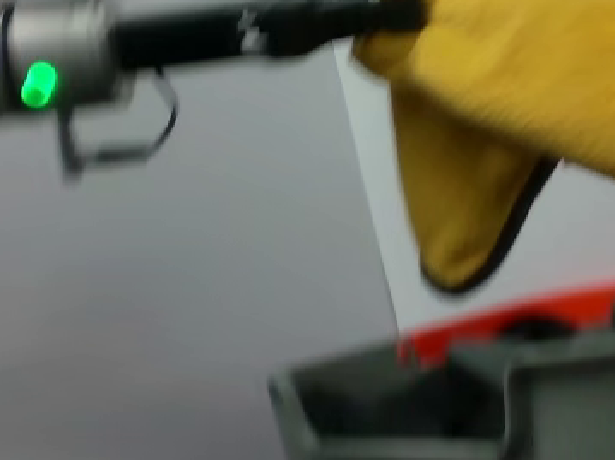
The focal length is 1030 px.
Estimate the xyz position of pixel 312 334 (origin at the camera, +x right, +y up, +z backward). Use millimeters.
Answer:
(5, -91, -910)

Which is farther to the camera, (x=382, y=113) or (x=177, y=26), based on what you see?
(x=382, y=113)

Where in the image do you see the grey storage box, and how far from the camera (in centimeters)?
(597,442), 39.1 centimeters

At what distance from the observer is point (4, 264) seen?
0.78 metres

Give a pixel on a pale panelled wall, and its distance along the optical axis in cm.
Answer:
(101,322), 81.6 cm

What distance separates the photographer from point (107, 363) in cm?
81.4

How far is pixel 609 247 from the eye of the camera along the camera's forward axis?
2.424 ft

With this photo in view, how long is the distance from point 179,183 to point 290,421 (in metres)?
0.31

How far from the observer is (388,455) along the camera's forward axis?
19.98 inches

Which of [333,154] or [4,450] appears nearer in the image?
[4,450]

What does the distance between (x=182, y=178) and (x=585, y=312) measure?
0.34 metres

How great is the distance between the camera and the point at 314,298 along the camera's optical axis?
0.92 meters

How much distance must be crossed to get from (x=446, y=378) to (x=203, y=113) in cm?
38.5

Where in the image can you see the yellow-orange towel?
[562,82]

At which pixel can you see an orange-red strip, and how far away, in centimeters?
[579, 310], 75.9 centimeters

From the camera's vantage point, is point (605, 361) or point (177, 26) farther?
point (177, 26)

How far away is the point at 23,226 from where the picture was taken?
2.599 ft

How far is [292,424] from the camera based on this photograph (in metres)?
0.60

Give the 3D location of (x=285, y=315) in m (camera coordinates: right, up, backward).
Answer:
(-0.019, -0.074, -0.899)

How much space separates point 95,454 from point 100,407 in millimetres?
34

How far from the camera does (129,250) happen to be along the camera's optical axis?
833 mm
